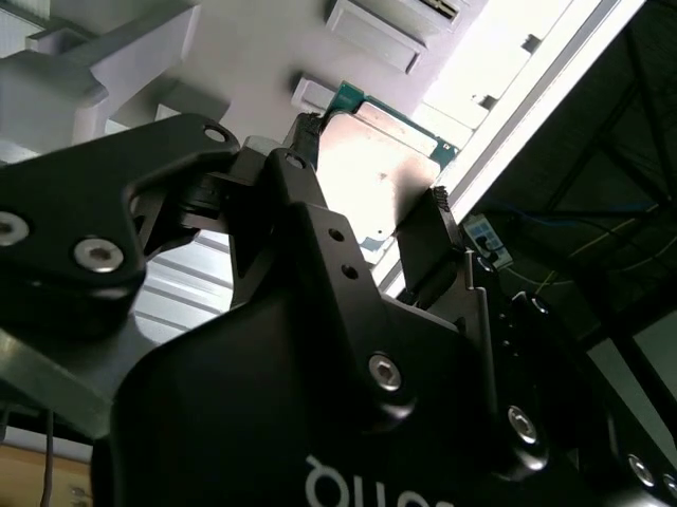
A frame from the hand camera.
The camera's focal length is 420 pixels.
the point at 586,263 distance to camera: 141 centimeters.
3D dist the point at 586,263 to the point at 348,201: 151 centimeters.
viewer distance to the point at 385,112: 14 centimeters.
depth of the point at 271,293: 8 centimeters.
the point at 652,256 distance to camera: 137 centimeters.
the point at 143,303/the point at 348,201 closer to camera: The point at 348,201.
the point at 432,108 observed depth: 27 centimeters.
